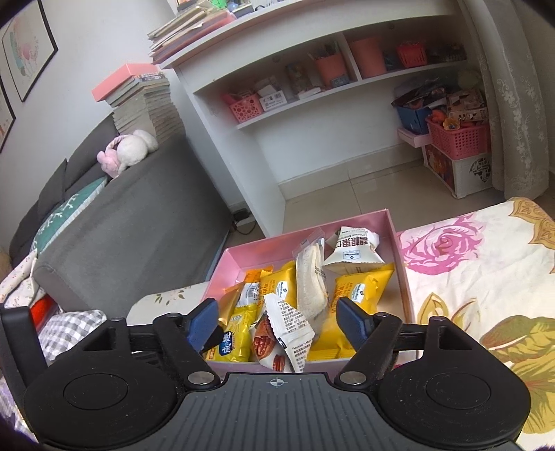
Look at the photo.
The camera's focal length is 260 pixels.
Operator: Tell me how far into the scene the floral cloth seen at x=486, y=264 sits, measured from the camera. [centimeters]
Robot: 23.0 centimeters
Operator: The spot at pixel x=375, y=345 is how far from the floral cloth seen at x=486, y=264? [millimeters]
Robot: 267 millimeters
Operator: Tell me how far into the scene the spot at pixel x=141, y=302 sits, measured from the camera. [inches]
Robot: 18.9 inches
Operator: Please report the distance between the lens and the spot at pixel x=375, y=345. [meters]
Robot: 0.071 meters
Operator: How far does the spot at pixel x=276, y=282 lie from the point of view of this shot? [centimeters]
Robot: 29.9 centimeters
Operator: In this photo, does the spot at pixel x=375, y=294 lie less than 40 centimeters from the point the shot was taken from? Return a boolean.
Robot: true
